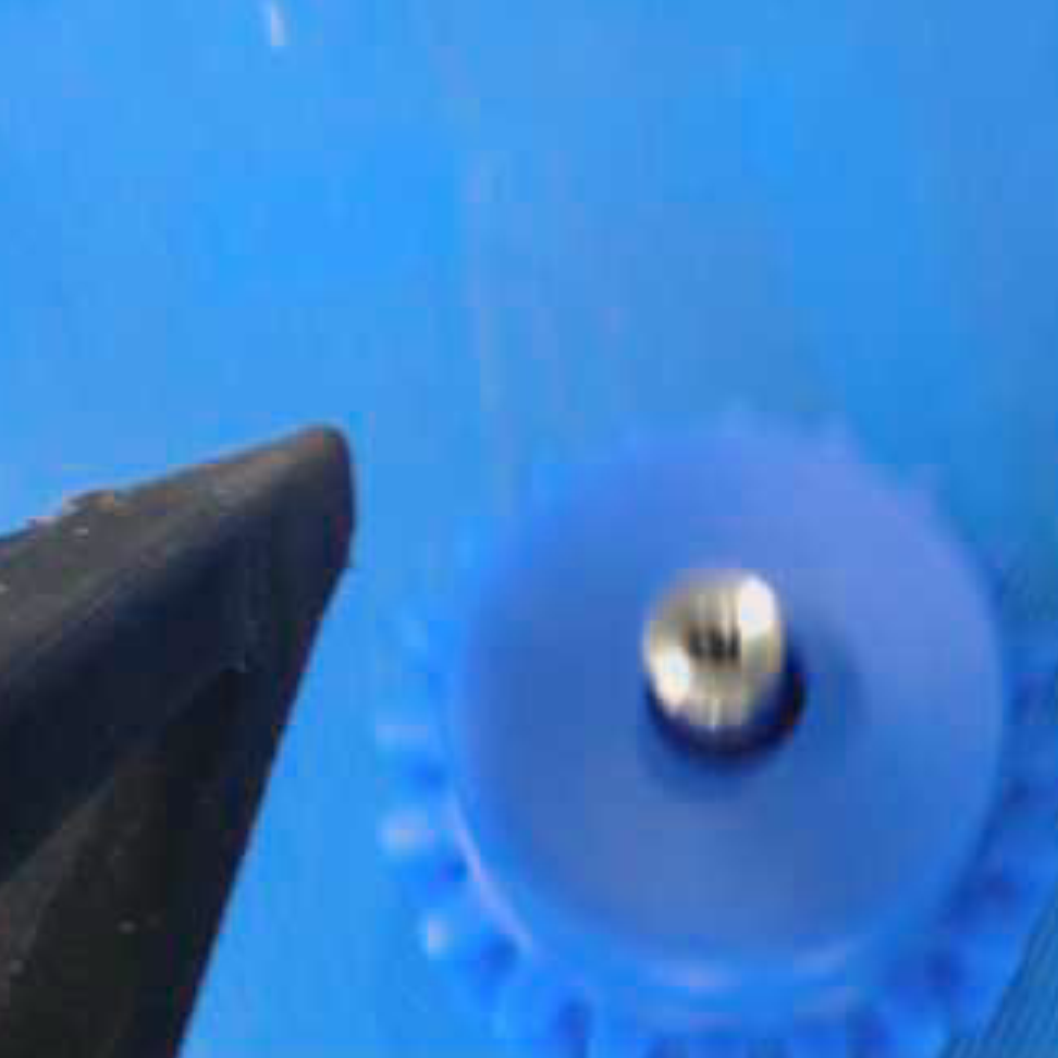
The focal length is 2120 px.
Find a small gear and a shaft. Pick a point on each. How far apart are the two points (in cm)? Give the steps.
Small gear: pixel (726, 769), depth ≈ 17.6 cm
Shaft: pixel (713, 648), depth ≈ 17.7 cm
Offset in the image plane ≈ 1.0 cm
Depth offset = 17.7 - 17.6 = 0.1 cm
Straight-line distance = √(offset in the image plane² + depth offset²) = √(1.0² + 0.1²) = 1.0 cm
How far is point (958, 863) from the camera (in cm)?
17.4
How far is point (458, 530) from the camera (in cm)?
23.2
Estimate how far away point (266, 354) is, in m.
0.242
